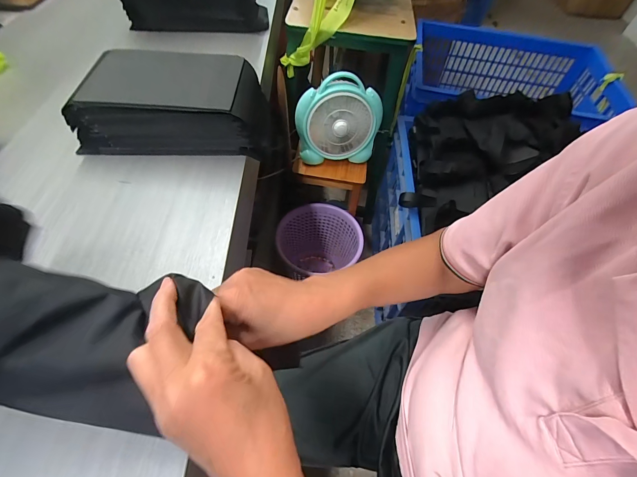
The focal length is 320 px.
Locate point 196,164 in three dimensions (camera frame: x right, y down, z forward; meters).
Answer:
(-0.198, -0.120, 0.518)

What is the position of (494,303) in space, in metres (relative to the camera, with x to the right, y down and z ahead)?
(0.158, 0.058, 0.286)

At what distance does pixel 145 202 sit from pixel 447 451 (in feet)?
1.575

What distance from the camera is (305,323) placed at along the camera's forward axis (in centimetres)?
28.7

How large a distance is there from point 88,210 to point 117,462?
0.320 m

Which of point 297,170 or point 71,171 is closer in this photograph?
point 71,171

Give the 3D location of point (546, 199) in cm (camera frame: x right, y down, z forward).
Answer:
(18.6, -3.2, 26.0)

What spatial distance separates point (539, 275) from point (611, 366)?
71 millimetres

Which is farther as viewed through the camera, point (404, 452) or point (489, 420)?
point (404, 452)

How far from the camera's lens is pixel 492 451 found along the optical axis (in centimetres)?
25.5

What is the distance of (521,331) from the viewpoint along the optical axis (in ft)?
0.815

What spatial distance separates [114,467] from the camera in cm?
29.2

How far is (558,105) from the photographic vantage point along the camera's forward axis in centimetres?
77.1

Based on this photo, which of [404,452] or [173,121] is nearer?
[404,452]

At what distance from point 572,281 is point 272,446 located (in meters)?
0.229

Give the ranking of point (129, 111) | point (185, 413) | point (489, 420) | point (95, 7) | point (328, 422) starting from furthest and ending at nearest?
1. point (95, 7)
2. point (129, 111)
3. point (328, 422)
4. point (489, 420)
5. point (185, 413)

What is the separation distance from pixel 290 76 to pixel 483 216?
0.778 m

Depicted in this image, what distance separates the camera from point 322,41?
83.9 cm

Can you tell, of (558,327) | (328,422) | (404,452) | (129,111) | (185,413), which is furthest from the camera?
(129,111)

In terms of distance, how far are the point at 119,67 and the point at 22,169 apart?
0.829 feet

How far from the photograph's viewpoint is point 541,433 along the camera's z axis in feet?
0.742

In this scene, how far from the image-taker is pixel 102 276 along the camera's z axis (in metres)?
0.393

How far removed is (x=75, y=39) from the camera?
0.791 meters
